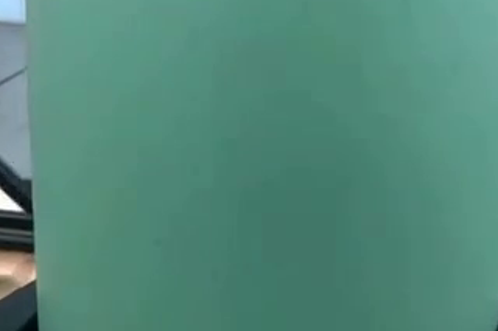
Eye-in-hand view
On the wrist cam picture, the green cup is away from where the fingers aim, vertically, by 4.0 cm up.
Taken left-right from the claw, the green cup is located 0.2 cm to the right.
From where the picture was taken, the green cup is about 5.0 cm away.
